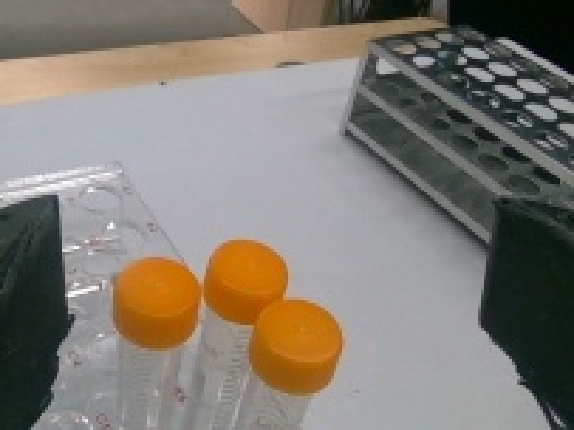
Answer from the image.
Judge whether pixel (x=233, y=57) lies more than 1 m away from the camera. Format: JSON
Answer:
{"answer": false}
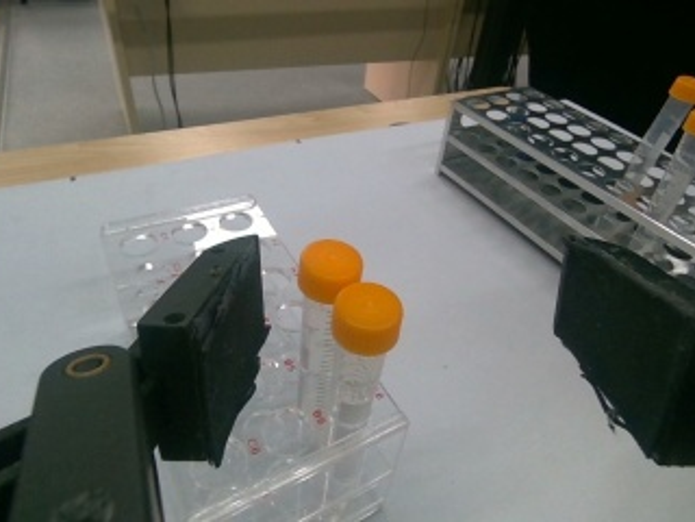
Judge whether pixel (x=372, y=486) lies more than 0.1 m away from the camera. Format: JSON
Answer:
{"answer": true}
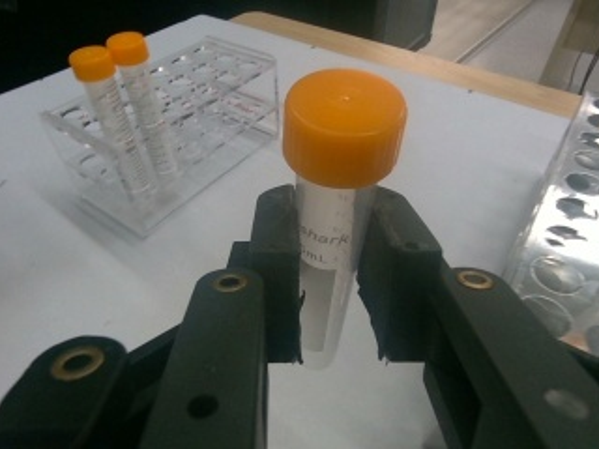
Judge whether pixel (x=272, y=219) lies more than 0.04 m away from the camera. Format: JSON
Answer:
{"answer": true}
